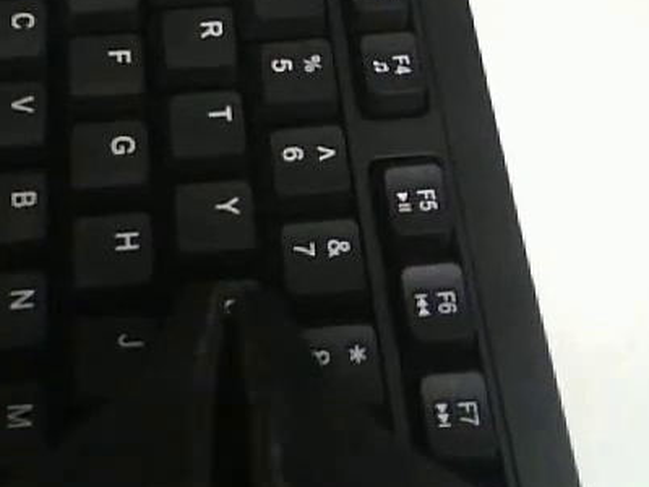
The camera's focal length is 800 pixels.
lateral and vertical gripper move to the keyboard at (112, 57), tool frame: Left: 22 millimeters, up: 38 millimeters.
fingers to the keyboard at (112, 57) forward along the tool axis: 55 millimeters.
